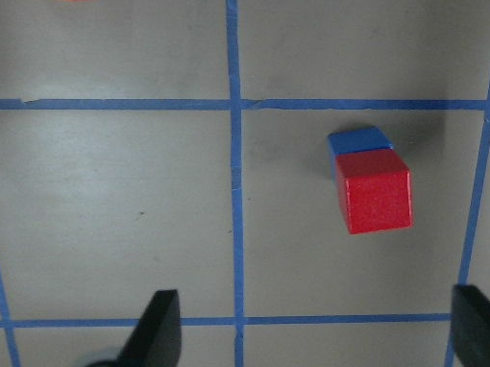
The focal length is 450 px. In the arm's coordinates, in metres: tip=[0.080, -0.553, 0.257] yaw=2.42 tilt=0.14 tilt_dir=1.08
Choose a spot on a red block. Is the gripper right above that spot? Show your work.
Red block: at (372, 179)
Where the gripper would land: (283, 130)
Error right in the picture ≈ 0.061 m
Error up in the picture ≈ -0.018 m
Picture right, in the arm's axes = (cos(yaw), sin(yaw)) = (cos(2.42), sin(2.42)) = (-0.751, 0.661)
Picture up, in the arm's axes = (-sin(yaw), cos(yaw)) = (-0.661, -0.751)
Move = error right × picture right + error up × picture up = 0.061 × (-0.751, 0.661) + (-0.018) × (-0.661, -0.751) = (-0.034, 0.054) m
Goal = tip + move = (0.080, -0.553) + (-0.034, 0.054) = (0.046, -0.499) m
Distance to move = √((-0.034)² + 0.054²) = 0.064 m
Lined up (within 0.02 m)? 0.064 ≥ 0.02, so no
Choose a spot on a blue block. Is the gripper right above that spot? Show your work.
Blue block: at (368, 138)
Where the gripper would land: (283, 130)
Error right in the picture ≈ 0.073 m
Error up in the picture ≈ -0.004 m
Picture right, in the arm's axes = (cos(yaw), sin(yaw)) = (cos(2.42), sin(2.42)) = (-0.751, 0.661)
Picture up, in the arm's axes = (-sin(yaw), cos(yaw)) = (-0.661, -0.751)
Move = error right × picture right + error up × picture up = 0.073 × (-0.751, 0.661) + (-0.004) × (-0.661, -0.751) = (-0.052, 0.051) m
Goal = tip + move = (0.080, -0.553) + (-0.052, 0.051) = (0.028, -0.502) m
Distance to move = √((-0.052)² + 0.051²) = 0.073 m
Lined up (within 0.02 m)? 0.073 ≥ 0.02, so no
